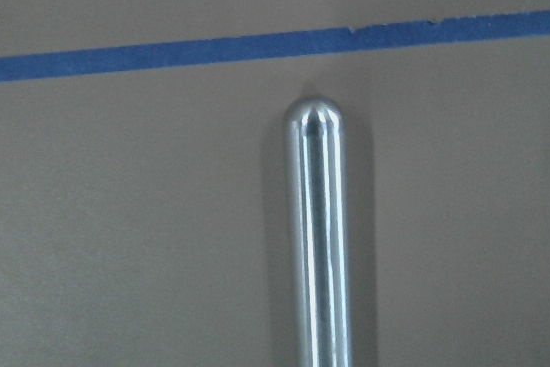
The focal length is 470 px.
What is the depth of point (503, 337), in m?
0.219
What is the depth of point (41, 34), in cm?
18.4
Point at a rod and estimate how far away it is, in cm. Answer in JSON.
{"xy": [314, 119], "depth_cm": 17.5}
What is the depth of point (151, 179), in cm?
19.9
